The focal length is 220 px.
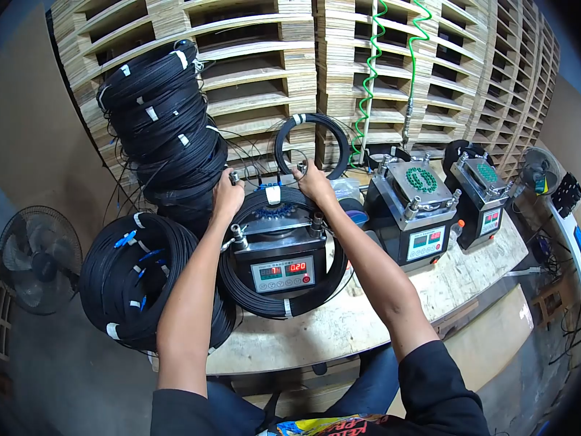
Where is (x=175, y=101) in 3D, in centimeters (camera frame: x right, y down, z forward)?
(-30.4, -31.4, 48.1)

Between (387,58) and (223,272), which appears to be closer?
(223,272)

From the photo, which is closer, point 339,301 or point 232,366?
point 232,366

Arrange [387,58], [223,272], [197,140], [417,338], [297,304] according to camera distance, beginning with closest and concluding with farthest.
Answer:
[417,338]
[223,272]
[297,304]
[197,140]
[387,58]

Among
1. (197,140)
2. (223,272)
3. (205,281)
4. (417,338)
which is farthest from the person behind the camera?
(197,140)

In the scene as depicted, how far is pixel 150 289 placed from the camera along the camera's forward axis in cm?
55.1

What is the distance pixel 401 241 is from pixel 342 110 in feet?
2.05

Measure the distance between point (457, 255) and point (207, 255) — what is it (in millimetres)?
888

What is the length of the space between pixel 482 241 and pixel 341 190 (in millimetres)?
710

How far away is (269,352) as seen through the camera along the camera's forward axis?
541 mm

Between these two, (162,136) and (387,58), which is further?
(387,58)

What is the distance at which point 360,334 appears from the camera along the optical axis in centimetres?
56.7

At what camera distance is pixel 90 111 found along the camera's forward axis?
57.8 centimetres

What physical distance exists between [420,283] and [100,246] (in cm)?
95.4

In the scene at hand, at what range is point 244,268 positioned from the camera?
1.710 feet

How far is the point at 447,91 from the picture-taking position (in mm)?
939

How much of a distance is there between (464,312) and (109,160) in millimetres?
2409

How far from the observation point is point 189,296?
28.1cm

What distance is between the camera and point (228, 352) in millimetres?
534

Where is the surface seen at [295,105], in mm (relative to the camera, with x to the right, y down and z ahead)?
(26, -464, 843)

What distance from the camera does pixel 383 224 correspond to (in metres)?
0.67

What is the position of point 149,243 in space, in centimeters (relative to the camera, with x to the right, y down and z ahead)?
(-37.4, 6.9, 50.9)

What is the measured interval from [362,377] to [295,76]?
3.633ft
